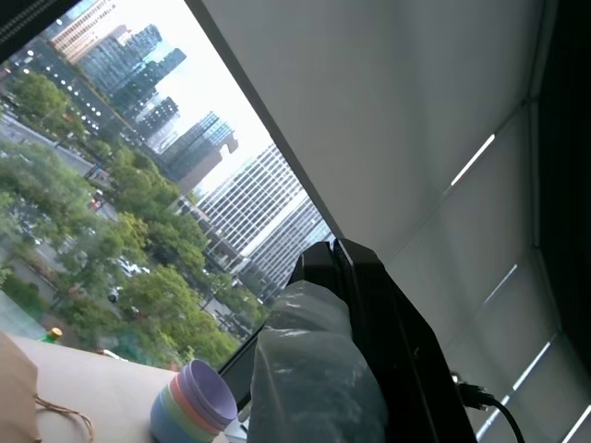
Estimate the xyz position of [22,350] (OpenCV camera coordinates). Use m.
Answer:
(-0.371, 0.177, 0.489)

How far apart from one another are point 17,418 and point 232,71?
2.630 ft

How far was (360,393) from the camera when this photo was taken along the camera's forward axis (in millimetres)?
68

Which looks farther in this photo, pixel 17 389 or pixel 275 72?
pixel 275 72

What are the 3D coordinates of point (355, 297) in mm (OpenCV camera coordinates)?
(12, 15, 72)

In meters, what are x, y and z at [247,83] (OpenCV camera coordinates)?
(-0.123, -0.356, 0.940)

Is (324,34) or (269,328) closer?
(269,328)

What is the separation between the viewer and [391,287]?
0.235ft

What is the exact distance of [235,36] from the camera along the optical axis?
0.841m

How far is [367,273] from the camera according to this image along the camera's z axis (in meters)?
0.075

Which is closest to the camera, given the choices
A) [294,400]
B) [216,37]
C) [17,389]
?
[294,400]

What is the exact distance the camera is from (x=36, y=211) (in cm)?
90.5

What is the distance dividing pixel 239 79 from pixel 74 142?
43.8cm

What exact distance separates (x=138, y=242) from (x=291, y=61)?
657 mm

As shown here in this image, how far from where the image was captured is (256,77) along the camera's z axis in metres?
0.915

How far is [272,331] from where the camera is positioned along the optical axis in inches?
2.80

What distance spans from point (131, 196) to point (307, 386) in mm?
1039

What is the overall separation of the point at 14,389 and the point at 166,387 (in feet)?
0.810

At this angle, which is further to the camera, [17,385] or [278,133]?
[278,133]

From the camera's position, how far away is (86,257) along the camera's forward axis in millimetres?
998

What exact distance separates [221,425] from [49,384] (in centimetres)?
25.7

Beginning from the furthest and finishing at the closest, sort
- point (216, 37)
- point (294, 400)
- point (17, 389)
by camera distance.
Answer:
point (216, 37) > point (17, 389) > point (294, 400)

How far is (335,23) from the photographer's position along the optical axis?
0.960m
